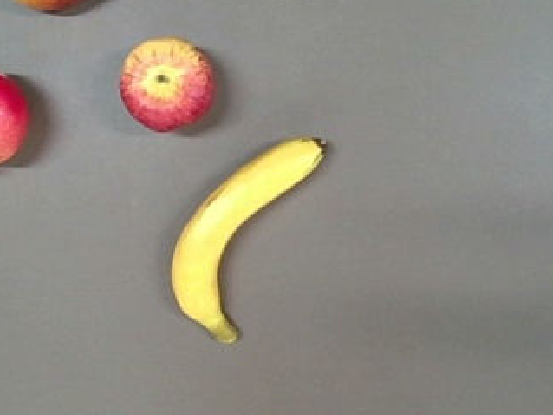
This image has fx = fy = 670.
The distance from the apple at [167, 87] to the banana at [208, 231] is 120 millimeters.
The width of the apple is 71 millimeters.
